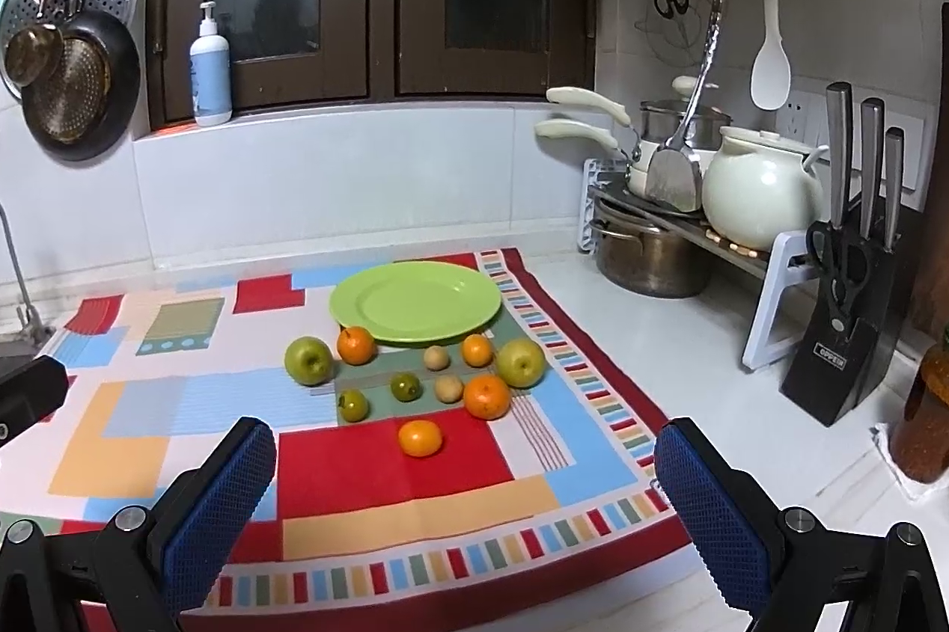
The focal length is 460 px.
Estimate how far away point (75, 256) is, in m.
0.556
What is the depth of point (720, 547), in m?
0.070
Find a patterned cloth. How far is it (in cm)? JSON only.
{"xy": [385, 493], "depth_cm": 32.6}
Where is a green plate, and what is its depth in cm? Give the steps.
Pixel: (415, 302)
Endpoints: (328, 304), (501, 304)
Apparent size = 501 - 328 = 173 px
Real size ≈ 22.0 cm
Distance = focal length * real size / apparent size = 460 * 22.0 / 173 = 58.5 cm
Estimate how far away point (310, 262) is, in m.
0.673
